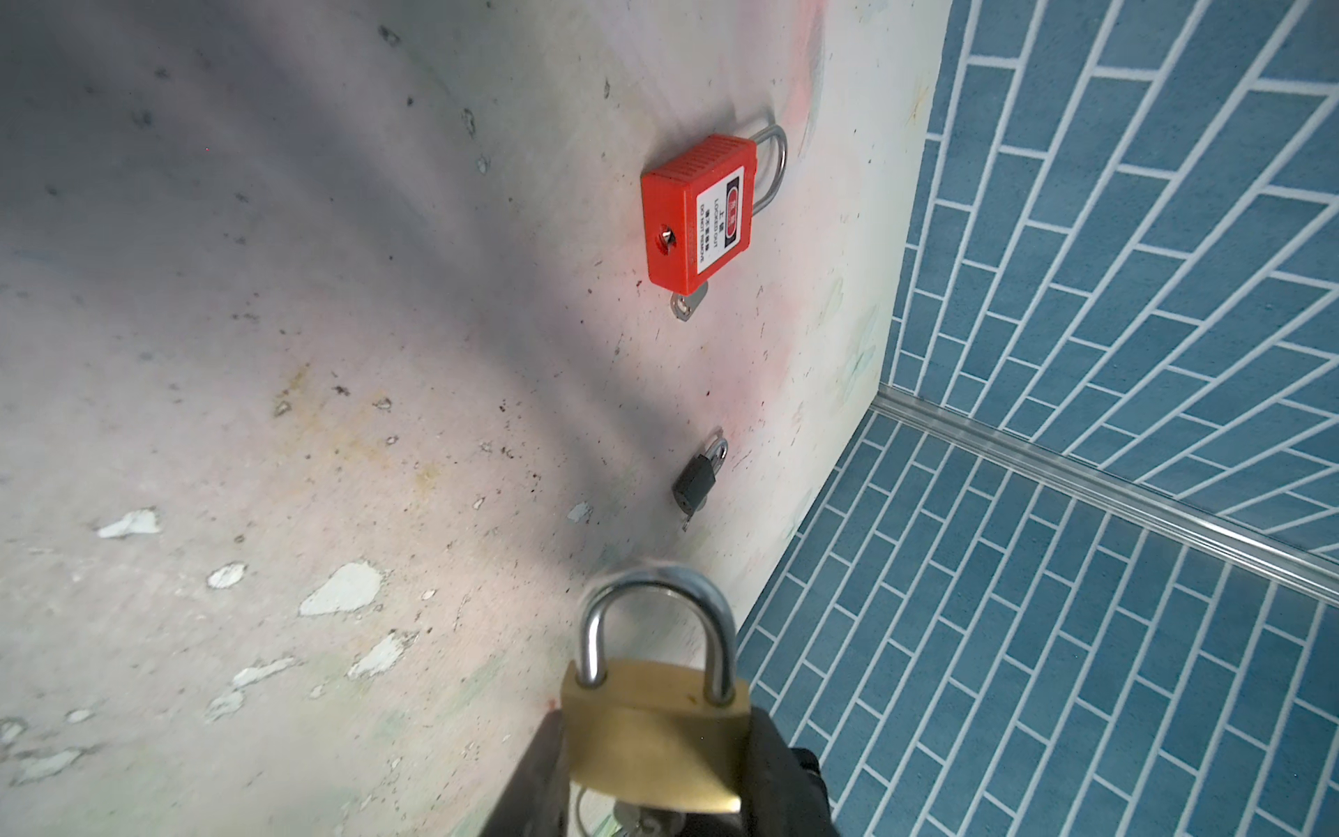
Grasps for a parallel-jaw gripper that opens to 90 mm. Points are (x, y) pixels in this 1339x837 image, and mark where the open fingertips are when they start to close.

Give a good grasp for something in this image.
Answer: [[668, 317], [715, 80]]

